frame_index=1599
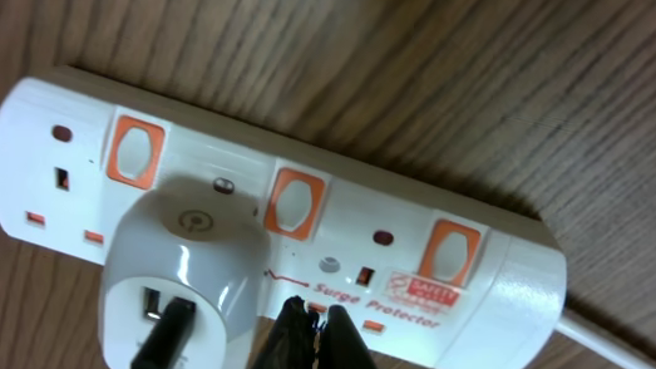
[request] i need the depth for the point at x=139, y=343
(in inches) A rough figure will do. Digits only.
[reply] 5
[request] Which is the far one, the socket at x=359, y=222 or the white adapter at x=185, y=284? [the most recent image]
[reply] socket
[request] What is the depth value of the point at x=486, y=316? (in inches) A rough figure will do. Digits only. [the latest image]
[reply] 6
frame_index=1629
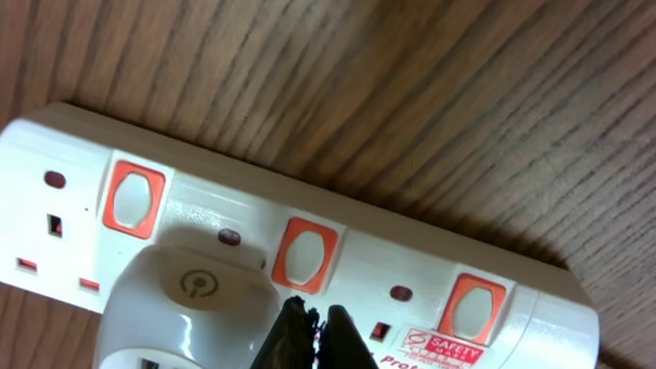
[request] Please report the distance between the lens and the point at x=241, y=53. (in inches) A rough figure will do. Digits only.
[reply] 5
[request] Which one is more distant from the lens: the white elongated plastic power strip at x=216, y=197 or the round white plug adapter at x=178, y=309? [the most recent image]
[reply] white elongated plastic power strip
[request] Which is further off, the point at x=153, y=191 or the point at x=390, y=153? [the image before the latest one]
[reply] point at x=390, y=153
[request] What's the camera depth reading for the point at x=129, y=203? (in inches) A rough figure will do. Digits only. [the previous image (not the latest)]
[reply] 5
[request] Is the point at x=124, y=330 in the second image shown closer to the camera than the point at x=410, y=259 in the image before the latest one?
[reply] Yes
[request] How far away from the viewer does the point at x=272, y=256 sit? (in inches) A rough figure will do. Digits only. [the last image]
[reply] 5
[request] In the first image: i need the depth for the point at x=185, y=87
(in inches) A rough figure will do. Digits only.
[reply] 6
